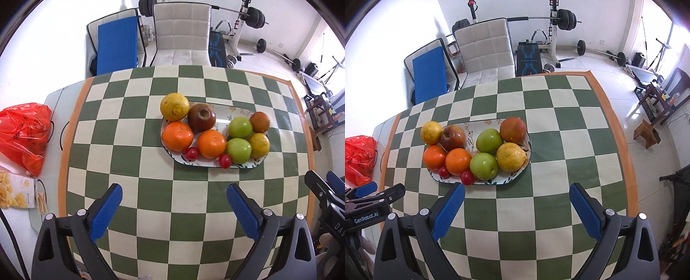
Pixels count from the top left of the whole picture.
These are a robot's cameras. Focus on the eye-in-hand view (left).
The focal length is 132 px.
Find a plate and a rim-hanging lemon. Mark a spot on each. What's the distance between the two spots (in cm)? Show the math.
Plate: at (215, 164), depth ~ 26.8 cm
Rim-hanging lemon: at (175, 106), depth ~ 24.7 cm
Gap across the image ~ 14.4 cm
Depth gap = 26.8 - 24.7 = 2.1 cm
Distance = sqrt(gap across the image**2 + depth gap**2) = sqrt(14.4**2 + 2.1**2) = 14.6 cm
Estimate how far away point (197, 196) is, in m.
0.28
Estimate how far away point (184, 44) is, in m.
0.77
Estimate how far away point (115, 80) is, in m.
0.38
